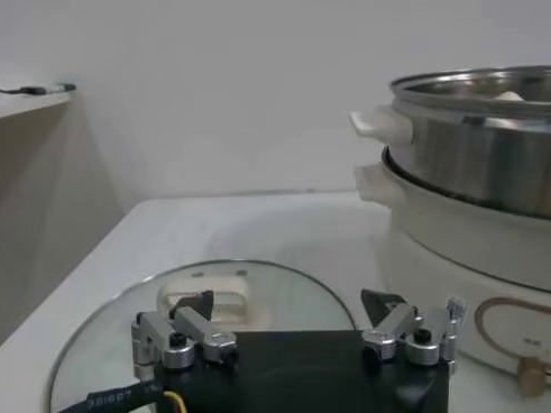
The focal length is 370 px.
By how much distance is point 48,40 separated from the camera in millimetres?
610

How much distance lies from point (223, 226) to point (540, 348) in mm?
427

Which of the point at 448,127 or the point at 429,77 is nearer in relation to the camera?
the point at 448,127

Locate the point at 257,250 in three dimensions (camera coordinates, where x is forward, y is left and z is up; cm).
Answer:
(51.2, 2.5, -6.1)

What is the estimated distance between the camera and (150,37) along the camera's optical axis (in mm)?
602

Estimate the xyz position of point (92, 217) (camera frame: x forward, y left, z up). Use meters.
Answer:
(0.736, 0.370, -0.022)

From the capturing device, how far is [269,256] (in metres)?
0.498

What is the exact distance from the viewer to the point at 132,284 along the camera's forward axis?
451 millimetres

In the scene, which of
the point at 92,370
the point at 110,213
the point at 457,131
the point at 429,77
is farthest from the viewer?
the point at 110,213

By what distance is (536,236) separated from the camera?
24.6 centimetres

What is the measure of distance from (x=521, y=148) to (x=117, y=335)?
38.3 cm

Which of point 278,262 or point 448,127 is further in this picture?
point 278,262

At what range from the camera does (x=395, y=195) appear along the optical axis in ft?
1.097

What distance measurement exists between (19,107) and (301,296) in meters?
0.492

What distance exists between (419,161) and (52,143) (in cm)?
65.8

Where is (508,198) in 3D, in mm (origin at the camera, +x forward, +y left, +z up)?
(248, -156, 6)

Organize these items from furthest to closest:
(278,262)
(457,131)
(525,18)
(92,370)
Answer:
(525,18)
(278,262)
(92,370)
(457,131)

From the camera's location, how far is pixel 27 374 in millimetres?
332

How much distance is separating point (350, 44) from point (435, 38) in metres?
0.133

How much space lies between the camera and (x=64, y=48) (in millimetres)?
613

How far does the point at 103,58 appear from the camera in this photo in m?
0.618

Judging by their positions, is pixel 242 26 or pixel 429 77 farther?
pixel 242 26

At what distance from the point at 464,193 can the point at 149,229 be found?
1.545 feet
